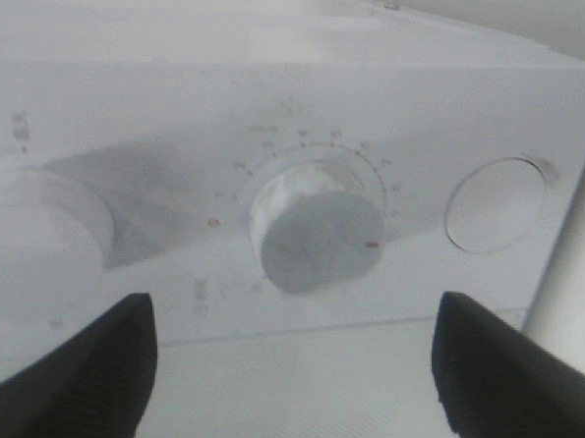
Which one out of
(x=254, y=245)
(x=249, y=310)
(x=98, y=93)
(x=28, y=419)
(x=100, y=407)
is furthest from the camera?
(x=249, y=310)

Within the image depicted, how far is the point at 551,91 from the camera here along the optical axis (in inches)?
5.80

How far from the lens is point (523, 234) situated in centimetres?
17.2

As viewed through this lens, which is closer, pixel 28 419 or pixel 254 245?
pixel 28 419

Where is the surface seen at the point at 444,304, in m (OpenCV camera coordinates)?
(0.035, 0.020, 0.114)

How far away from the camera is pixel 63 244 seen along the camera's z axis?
0.385 feet

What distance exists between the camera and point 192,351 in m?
0.167

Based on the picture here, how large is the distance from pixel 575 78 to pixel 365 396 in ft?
0.446

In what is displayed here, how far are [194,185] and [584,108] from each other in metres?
0.121

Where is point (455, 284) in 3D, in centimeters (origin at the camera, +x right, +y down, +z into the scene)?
(5.8, 2.3, 17.7)

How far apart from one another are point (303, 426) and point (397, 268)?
0.080 m

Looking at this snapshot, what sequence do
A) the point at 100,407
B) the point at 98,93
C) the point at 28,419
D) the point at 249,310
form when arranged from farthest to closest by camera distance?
the point at 249,310
the point at 98,93
the point at 100,407
the point at 28,419

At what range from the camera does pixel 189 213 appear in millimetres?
139

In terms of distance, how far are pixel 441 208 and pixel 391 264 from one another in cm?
2.5

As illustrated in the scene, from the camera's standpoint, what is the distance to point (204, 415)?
185 mm

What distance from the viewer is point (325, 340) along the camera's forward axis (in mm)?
178

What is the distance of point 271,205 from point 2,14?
0.369 feet

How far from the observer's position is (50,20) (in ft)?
0.516

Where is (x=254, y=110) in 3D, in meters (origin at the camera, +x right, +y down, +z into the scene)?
(-0.010, -0.029, 0.128)

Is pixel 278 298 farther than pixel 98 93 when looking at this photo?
Yes

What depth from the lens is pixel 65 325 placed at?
5.88 inches

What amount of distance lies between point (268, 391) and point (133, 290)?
69 mm

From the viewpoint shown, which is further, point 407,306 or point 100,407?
point 407,306
